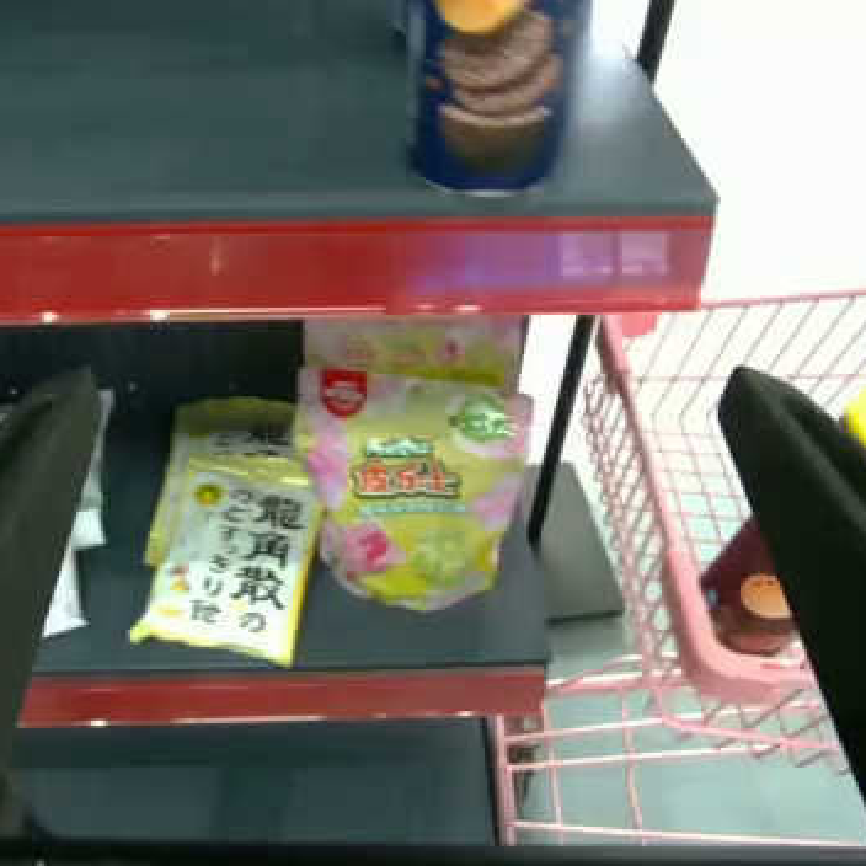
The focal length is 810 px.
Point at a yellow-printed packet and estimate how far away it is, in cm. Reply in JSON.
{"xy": [230, 581], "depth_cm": 67.0}
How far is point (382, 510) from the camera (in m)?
0.622
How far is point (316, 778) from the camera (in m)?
0.973
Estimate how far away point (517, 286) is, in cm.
34.1
